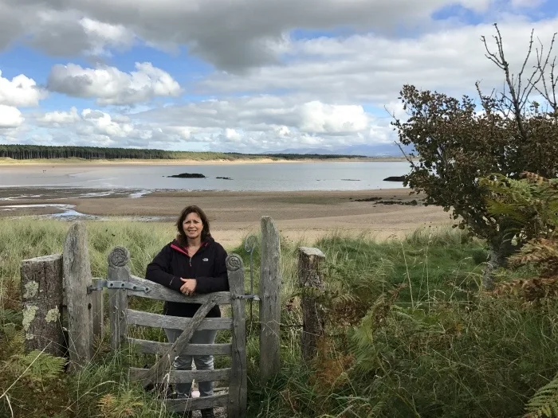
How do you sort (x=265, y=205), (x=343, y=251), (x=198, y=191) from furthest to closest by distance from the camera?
(x=198, y=191)
(x=265, y=205)
(x=343, y=251)

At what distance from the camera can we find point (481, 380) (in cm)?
289

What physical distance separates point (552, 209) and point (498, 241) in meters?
4.29

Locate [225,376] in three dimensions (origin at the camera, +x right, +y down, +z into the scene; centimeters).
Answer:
(-49, 153, 451)

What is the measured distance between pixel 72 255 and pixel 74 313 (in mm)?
490

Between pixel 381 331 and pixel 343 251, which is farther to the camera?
pixel 343 251

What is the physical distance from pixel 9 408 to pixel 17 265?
19.2ft

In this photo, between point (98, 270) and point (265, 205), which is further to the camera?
point (265, 205)

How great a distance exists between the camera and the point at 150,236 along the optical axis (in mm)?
12617

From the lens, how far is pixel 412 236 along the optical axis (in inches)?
534

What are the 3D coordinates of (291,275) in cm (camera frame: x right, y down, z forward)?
(21, 113, 828)

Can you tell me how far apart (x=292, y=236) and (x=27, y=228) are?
7.91 metres

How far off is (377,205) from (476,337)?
29.7 meters

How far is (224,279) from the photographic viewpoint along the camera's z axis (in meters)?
4.42

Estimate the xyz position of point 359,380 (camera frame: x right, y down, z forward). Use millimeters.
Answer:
(569, 1222, 3496)

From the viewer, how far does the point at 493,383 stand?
285 centimetres

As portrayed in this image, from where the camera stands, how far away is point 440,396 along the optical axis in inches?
115

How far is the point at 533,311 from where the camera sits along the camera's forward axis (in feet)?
10.5

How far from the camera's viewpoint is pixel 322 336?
416 cm

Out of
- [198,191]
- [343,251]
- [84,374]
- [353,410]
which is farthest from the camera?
[198,191]

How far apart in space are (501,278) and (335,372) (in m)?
1.80

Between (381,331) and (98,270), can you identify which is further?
(98,270)

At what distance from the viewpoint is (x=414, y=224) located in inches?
876
